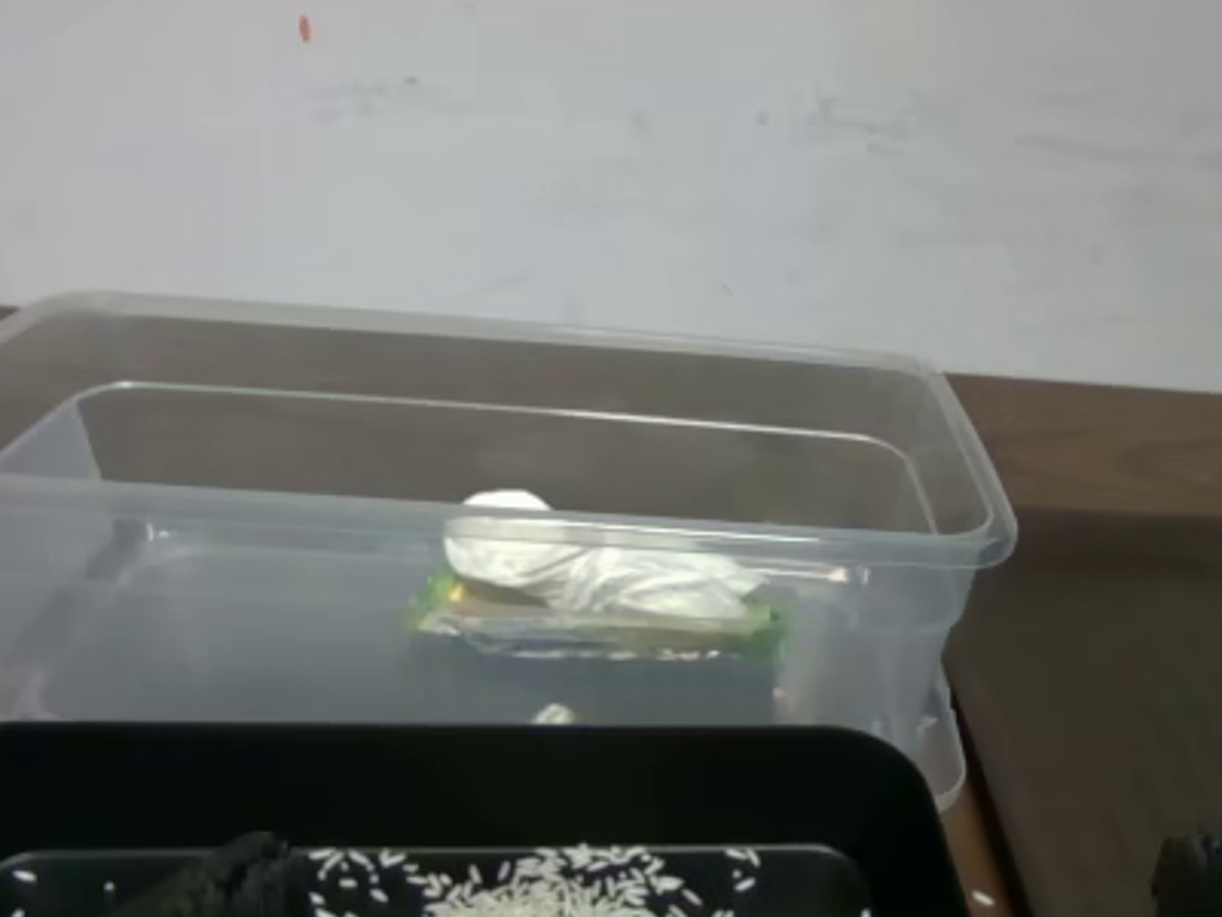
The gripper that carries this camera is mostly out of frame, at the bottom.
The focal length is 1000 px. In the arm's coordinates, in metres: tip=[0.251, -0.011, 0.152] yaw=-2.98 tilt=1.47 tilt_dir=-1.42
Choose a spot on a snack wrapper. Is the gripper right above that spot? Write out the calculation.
Snack wrapper: pixel (615, 631)
Going straight down, the gripper lands: below the image
Error right in the image ≈ -0.022 m
Error up in the image ≈ 0.158 m
Image right, in the arm's axes = (cos(yaw), sin(yaw)) = (cos(-2.98), sin(-2.98)) = (-0.987, -0.161)
Image up, in the arm's axes = (-sin(yaw), cos(yaw)) = (0.161, -0.987)
Move = error right * image right + error up * image up = -0.022 * (-0.987, -0.161) + 0.158 * (0.161, -0.987) = (0.047, -0.152) m
Target = tip + move = (0.251, -0.011) + (0.047, -0.152) = (0.298, -0.163) m
Length of the move = sqrt(0.047^2 + (-0.152)^2) = 0.159 m
Lined up (within 0.02 m)? 0.159 >= 0.02, so no
